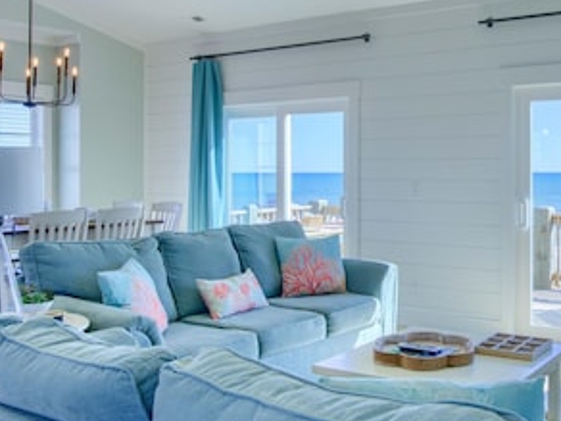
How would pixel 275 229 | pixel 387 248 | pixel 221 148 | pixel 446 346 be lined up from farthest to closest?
pixel 221 148 → pixel 387 248 → pixel 275 229 → pixel 446 346

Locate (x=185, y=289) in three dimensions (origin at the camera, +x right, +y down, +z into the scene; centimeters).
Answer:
(-50, 43, 397)

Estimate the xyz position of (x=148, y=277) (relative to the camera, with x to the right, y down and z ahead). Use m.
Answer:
(-0.64, 0.33, 3.68)

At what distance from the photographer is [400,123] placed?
5423 mm

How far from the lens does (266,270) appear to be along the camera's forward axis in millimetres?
4359

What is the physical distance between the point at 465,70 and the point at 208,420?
4343 millimetres

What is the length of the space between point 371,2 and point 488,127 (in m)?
1.45

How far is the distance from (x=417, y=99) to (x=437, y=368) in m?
2.94

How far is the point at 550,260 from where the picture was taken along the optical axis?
4.78m

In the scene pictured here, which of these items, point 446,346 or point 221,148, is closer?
point 446,346

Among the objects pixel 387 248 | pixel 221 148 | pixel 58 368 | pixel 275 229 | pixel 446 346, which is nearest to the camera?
pixel 58 368

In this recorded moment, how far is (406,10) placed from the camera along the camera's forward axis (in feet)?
17.5

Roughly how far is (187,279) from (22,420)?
2.45 m

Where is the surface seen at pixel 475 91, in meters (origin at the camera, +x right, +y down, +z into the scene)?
(1.47, -0.90, 4.95)

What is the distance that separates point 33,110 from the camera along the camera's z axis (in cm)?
733

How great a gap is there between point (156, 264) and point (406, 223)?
229 cm

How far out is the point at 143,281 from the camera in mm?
3575

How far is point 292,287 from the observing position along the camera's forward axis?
4.31m

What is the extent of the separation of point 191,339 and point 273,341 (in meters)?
0.42

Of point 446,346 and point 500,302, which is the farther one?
point 500,302

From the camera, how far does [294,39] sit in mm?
6174

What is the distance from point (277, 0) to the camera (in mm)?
5767

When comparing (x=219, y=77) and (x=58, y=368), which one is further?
(x=219, y=77)
